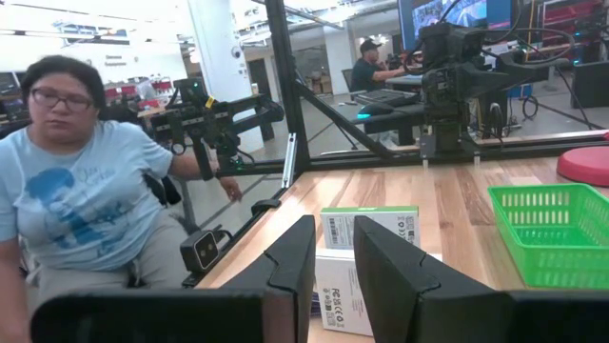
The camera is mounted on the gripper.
Q: Could you estimate how far the green bin at (x=550, y=215) is from the camera?
A: 406 mm
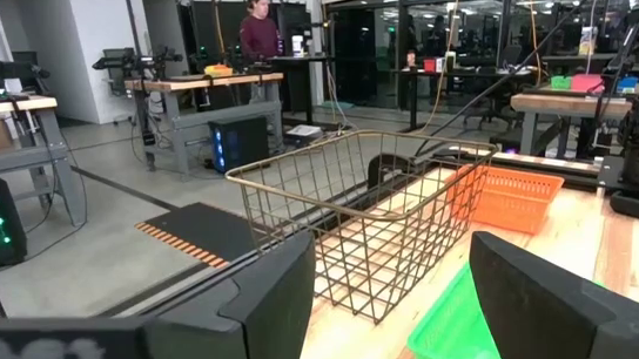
Q: Could you estimate how far the green basket at (x=451, y=344) is from the camera?
A: 315 mm
